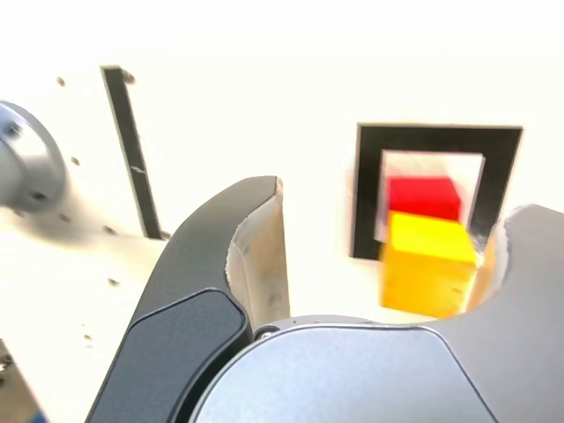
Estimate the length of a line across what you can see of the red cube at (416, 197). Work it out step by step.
Physical span ≈ 4.1 cm
Edge pixels: (388, 196), (460, 199)
Apparent span = √((460 - 388)² + (199 - 196)²) = 72 px
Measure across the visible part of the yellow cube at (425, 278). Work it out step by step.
Physical span ≈ 5.5 cm
Edge pixels: (419, 313), (436, 218)
Apparent span = √((436 - 419)² + (313 - 218)²) = 97 px
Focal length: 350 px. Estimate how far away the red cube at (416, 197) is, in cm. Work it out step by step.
Depth = focal length · physical span / apparent span = 350 · 4.1 / 72 = 19.9 cm
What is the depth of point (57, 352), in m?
0.46
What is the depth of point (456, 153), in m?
0.22
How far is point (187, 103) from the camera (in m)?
0.25
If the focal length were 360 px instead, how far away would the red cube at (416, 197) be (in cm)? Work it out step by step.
Depth = focal length · physical span / apparent span = 360 · 4.1 / 72 = 20.5 cm
